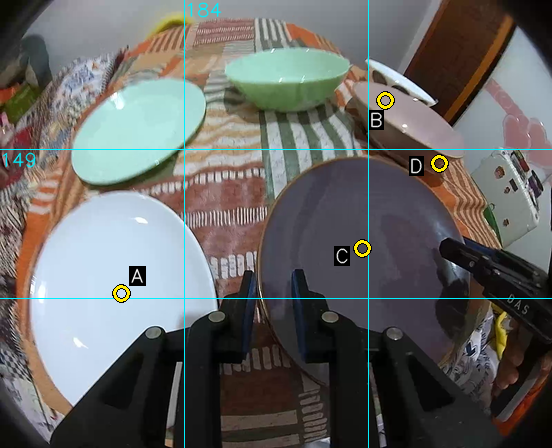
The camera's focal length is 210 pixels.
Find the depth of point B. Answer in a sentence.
The estimated depth of point B from the camera is 23.0 centimeters.
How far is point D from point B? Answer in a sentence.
Taking depth into account, point D and point B are 12.8 centimeters apart.
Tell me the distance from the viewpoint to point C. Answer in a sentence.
Seen from the camera, point C lies at a depth of 15.2 centimeters.
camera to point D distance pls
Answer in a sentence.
Point D lies at roughly 16.3 centimeters from the camera.
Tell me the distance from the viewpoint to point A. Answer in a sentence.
In camera coordinates, point A has a depth of 12.6 centimeters.
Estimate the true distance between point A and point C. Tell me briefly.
Straight-line distance, point A to point C: 19.2 centimeters.
